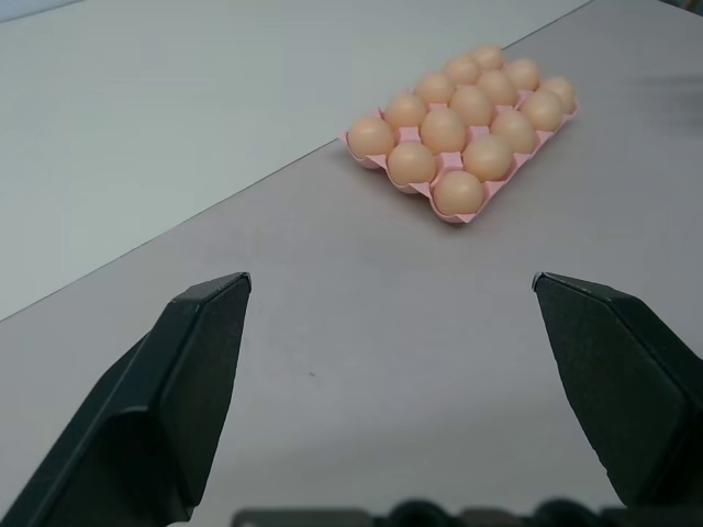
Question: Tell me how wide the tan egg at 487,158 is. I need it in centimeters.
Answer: Looks like 4.0 cm.

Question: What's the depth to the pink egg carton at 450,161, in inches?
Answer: It's about 14.1 in away.

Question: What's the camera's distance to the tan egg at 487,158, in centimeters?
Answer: I'd say 34.6 cm.

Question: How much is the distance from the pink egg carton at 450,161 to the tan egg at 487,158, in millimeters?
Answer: That's roughly 29 mm.

